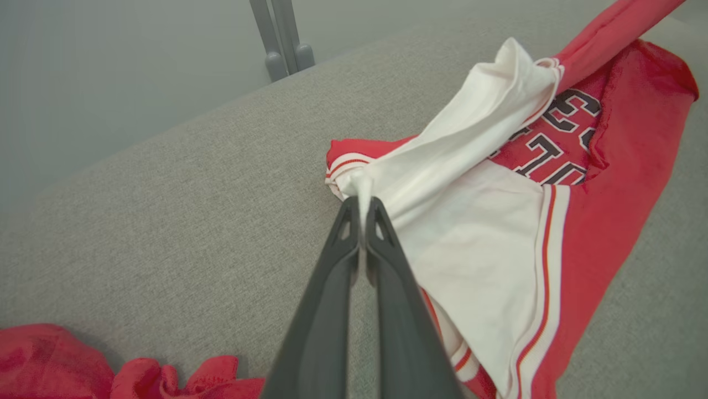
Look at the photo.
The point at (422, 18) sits 29.5 inches from the camera.
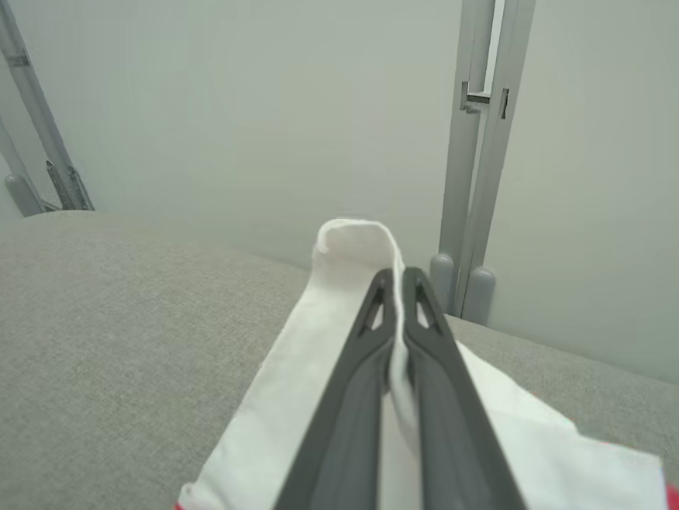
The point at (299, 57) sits 22.5 inches from the camera.
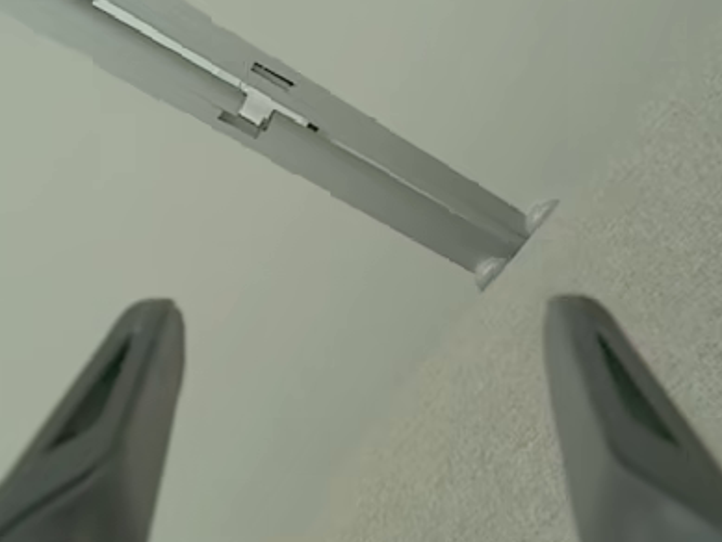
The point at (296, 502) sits 38.4 inches from the camera.
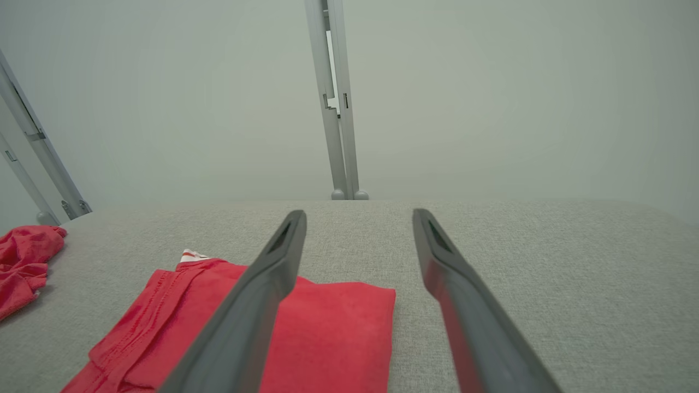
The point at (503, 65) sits 22.7 inches from the camera.
